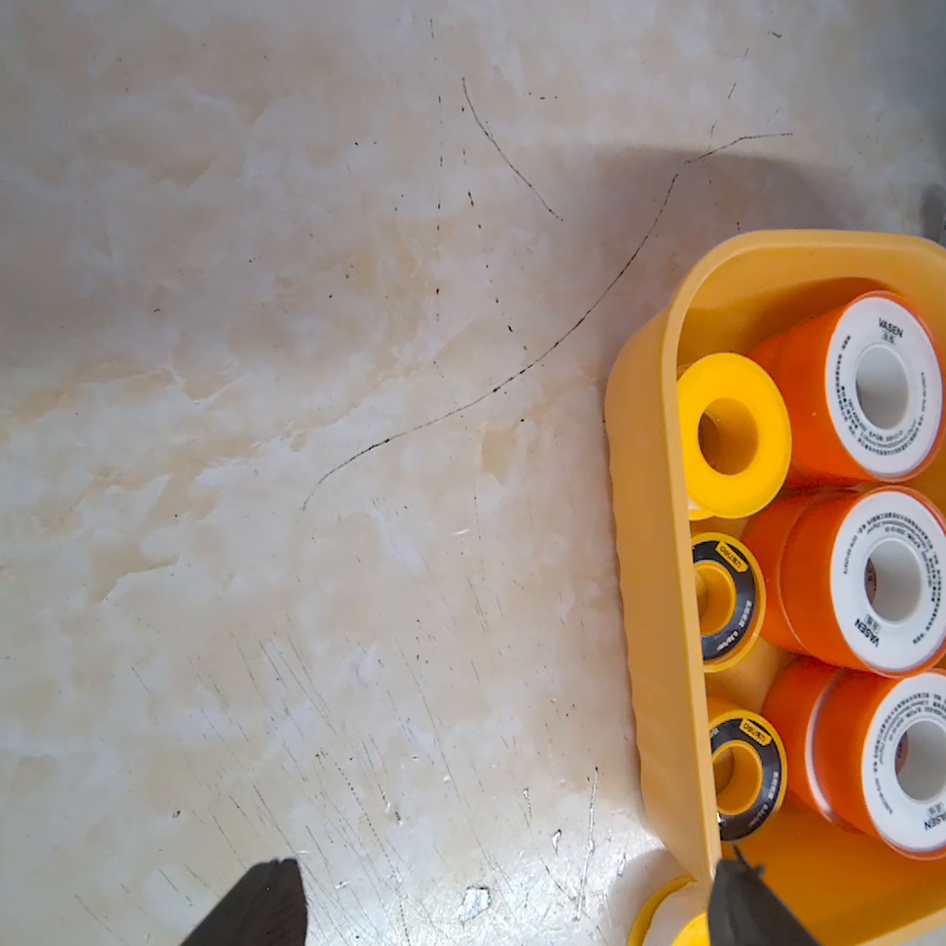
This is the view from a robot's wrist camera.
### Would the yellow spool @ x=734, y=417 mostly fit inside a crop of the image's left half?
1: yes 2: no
2

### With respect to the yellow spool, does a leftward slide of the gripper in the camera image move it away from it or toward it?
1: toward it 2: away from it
2

